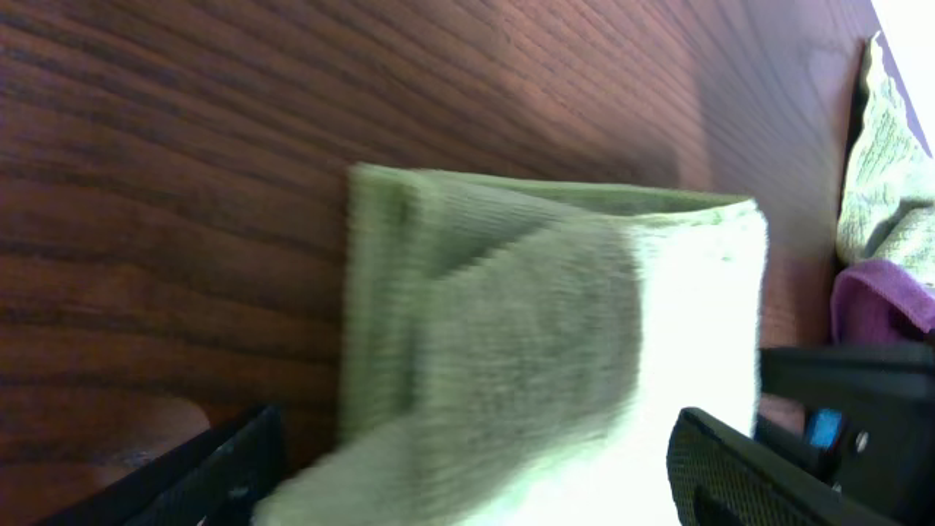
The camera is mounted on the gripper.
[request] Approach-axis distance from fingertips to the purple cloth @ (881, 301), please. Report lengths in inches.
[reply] Something like 8.7 inches.
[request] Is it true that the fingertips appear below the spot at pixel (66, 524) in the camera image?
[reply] No.
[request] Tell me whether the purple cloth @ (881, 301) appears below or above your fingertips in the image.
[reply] In the image, the purple cloth @ (881, 301) is above the fingertips.
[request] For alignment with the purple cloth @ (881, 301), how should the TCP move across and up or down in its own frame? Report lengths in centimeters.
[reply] Go 29.4 centimeters to the right and 10.0 centimeters down.
